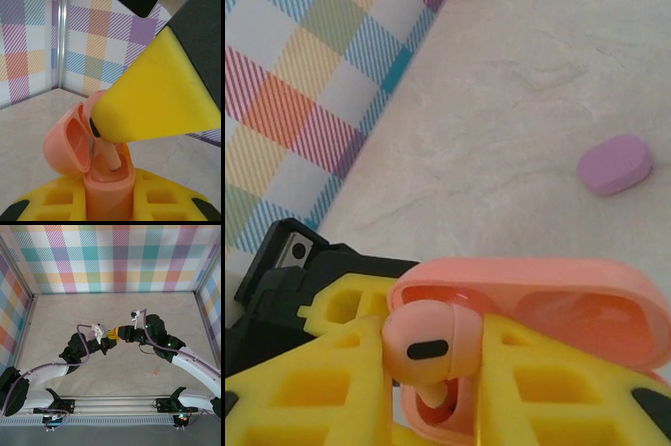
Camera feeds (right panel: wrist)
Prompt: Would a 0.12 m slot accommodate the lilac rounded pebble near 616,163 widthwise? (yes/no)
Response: Yes

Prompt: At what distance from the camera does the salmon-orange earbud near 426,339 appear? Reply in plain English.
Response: Roughly 0.080 m from the viewpoint.

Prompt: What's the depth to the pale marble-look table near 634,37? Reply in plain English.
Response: It's 0.445 m away.

